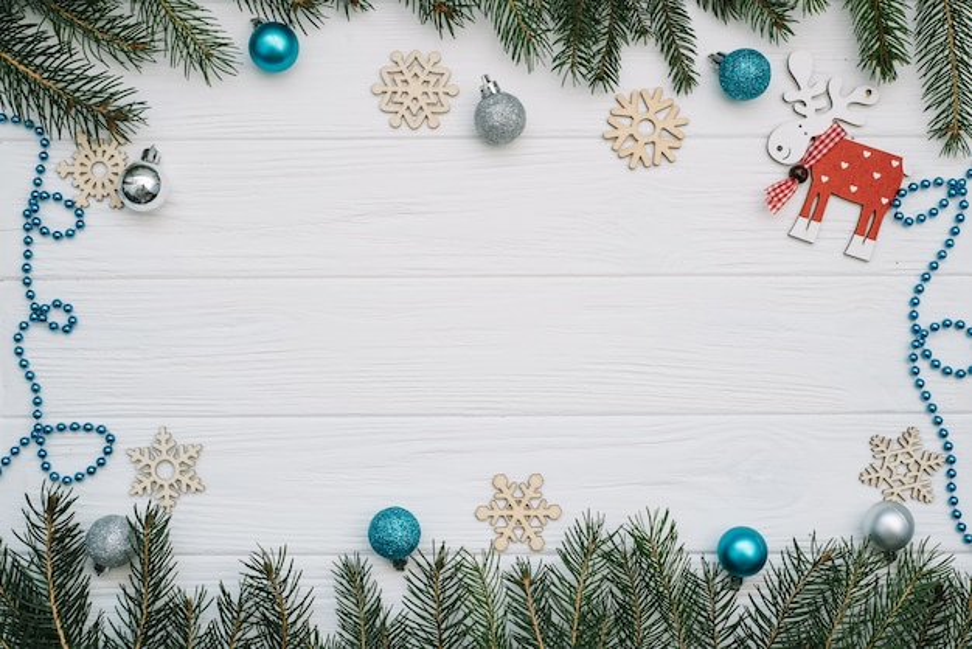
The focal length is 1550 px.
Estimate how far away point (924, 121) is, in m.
0.90
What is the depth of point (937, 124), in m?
0.89
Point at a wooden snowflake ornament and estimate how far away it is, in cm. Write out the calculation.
Pixel: (415, 89)
Edges: (379, 106), (451, 73)
Span in the image = √((451 - 379)² + (106 - 73)²) = 79 px
Actual span ≈ 4.5 cm
Distance = focal length × actual span / span in the image = 1550 × 4.5 / 79 = 88.3 cm
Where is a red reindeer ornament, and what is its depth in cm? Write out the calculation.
Pixel: (831, 160)
Edges: (795, 53), (865, 260)
Span in the image = √((865 - 795)² + (260 - 53)²) = 219 px
Actual span ≈ 12.5 cm
Distance = focal length × actual span / span in the image = 1550 × 12.5 / 219 = 88.5 cm
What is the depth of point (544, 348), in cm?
89.4
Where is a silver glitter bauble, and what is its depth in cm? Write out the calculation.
Pixel: (499, 114)
Edges: (485, 75), (508, 142)
Span in the image = √((508 - 485)² + (142 - 75)²) = 71 px
Actual span ≈ 4.0 cm
Distance = focal length × actual span / span in the image = 1550 × 4.0 / 71 = 87.3 cm
